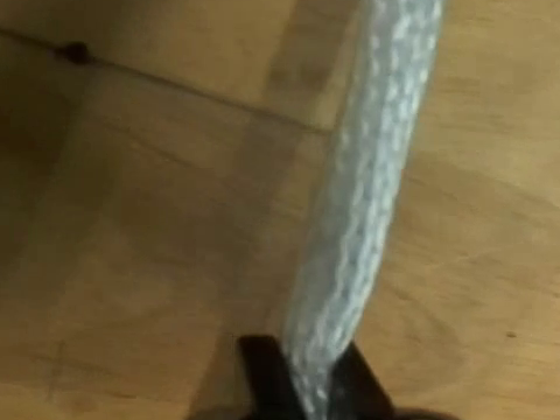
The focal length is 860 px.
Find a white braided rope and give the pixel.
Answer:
(384, 107)

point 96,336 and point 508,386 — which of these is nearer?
point 96,336

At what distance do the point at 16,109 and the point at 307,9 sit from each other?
2.49 inches

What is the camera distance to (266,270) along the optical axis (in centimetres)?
20.9

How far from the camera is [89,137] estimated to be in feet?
0.565

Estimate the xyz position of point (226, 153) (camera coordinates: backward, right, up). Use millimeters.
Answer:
(-189, -12, 12)

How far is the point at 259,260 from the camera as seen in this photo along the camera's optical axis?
8.14 inches

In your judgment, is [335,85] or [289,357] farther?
[335,85]

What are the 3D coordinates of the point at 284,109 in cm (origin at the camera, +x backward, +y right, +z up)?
(-19.1, 0.0, 2.2)

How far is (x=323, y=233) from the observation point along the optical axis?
0.155 m

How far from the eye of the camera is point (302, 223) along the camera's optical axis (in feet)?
0.680

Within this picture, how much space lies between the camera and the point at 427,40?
0.155 m

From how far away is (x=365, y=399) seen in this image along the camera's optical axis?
14.6 cm

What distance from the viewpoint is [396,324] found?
0.778 ft

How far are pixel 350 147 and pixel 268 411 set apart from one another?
0.048 meters

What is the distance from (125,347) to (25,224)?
0.140 ft

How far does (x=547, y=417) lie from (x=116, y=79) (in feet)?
0.619

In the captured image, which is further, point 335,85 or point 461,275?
point 461,275
